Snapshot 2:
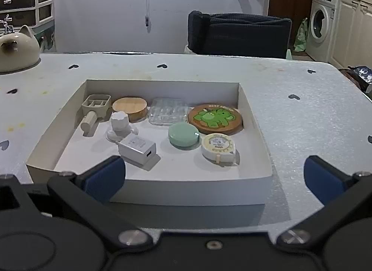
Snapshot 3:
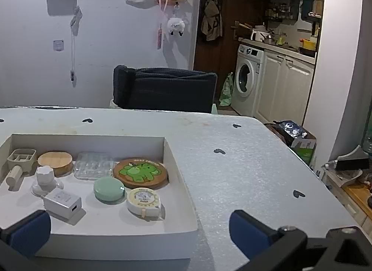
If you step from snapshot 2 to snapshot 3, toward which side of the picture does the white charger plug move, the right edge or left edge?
Left edge
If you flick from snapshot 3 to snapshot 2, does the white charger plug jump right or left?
Right
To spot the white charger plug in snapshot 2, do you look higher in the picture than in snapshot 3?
Yes
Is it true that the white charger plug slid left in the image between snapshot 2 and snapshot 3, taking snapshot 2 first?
Yes
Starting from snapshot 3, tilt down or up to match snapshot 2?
Down
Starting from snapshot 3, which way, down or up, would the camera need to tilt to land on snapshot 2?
Down
